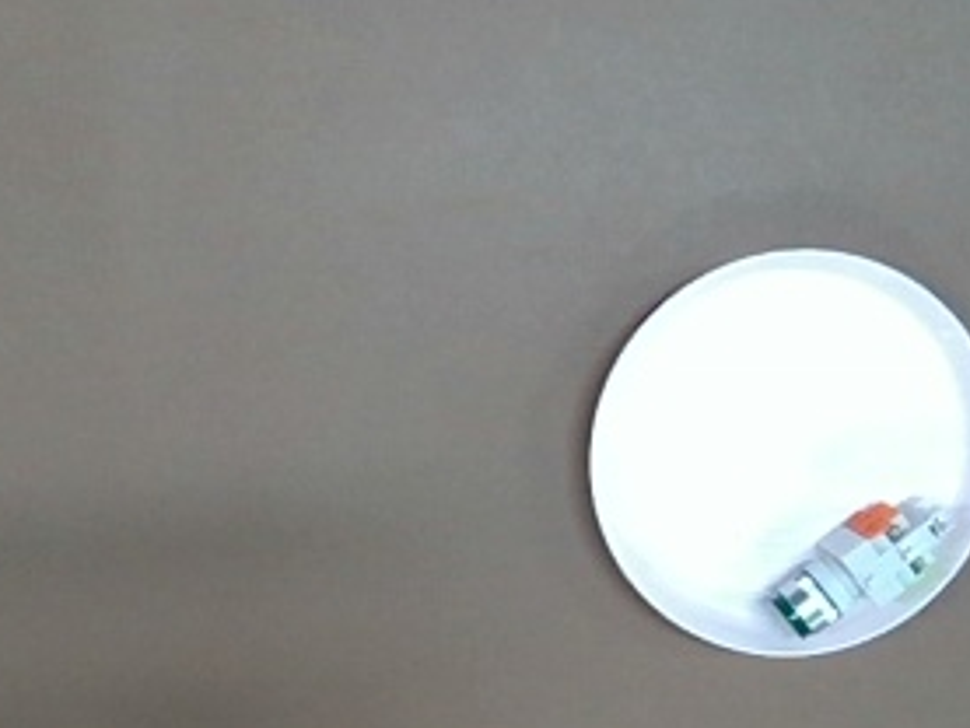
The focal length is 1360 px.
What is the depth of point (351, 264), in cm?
62.0
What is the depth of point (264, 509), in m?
0.639
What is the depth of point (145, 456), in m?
0.636
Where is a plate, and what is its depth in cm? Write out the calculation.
Pixel: (803, 390)
Opposite edges: (794, 250), (794, 656)
Size in the image = 656 - 250 = 406 px
Real size ≈ 18.5 cm
Depth = focal length × real size / size in the image = 1360 × 18.5 / 406 = 62.0 cm
